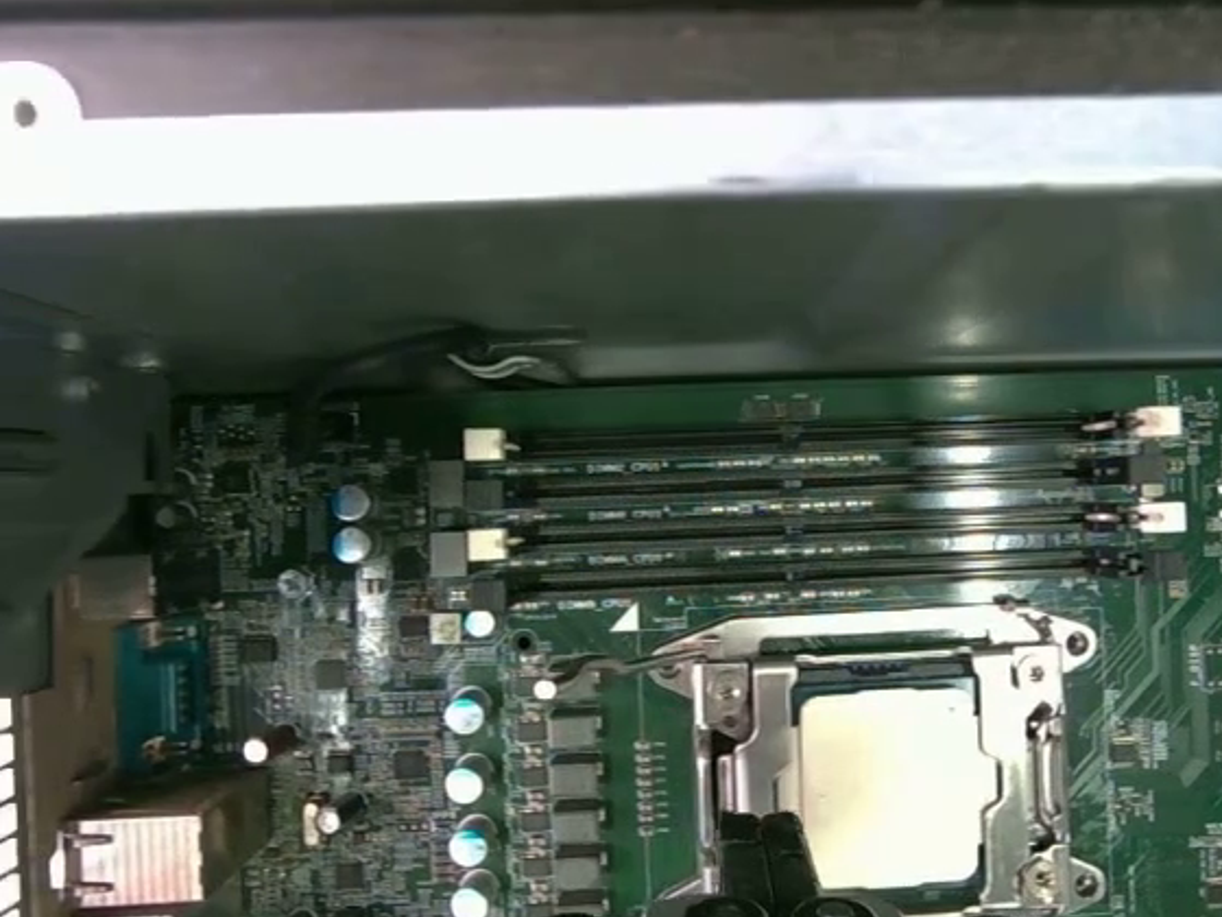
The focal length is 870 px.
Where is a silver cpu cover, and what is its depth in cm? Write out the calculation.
Pixel: (904, 730)
Edges: (699, 782), (1066, 765)
Size in the image = √((1066 - 699)² + (782 - 765)²) = 367 px
Actual size ≈ 8.2 cm
Distance = focal length × actual size / size in the image = 870 × 8.2 / 367 = 19.4 cm
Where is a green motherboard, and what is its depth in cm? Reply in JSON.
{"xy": [424, 588], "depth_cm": 19.2}
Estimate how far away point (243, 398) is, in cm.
19.0
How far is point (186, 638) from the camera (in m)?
0.19
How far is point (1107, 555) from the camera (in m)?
0.19
